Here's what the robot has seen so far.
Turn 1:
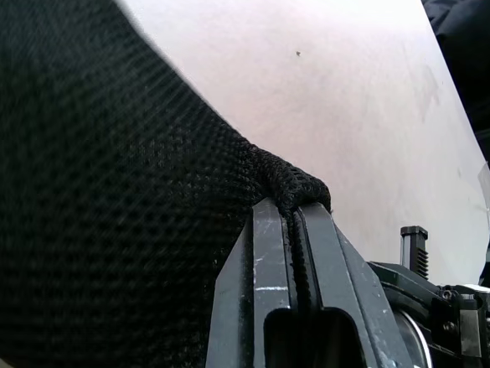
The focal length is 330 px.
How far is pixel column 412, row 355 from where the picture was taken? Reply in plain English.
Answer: The camera is separated from pixel column 412, row 355 by 121 millimeters.
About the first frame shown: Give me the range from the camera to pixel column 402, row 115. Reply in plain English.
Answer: Pixel column 402, row 115 lies at roughly 342 millimeters from the camera.
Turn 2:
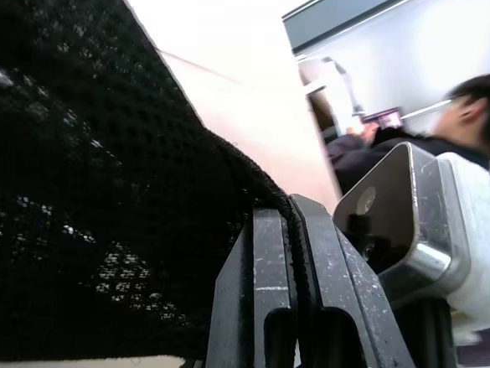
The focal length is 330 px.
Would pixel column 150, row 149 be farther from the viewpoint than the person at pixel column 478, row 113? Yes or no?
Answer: No
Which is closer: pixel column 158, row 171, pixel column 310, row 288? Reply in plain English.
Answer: From the camera's viewpoint, the closer of pixel column 158, row 171 and pixel column 310, row 288 is pixel column 310, row 288.
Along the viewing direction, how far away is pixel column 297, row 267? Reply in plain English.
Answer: Pixel column 297, row 267 has a depth from the camera of 67 millimeters.
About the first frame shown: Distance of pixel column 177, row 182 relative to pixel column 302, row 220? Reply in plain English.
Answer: The real-world distance between pixel column 302, row 220 and pixel column 177, row 182 is approximately 39 millimeters.
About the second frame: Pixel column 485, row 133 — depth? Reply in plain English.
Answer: Looking through the camera, pixel column 485, row 133 is about 832 millimeters away.
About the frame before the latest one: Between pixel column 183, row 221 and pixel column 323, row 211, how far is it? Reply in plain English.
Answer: Going straight from pixel column 323, row 211 to pixel column 183, row 221 covers 38 millimeters.
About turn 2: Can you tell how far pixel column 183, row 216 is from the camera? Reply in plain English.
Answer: Pixel column 183, row 216 appears at a camera distance of 92 millimeters.
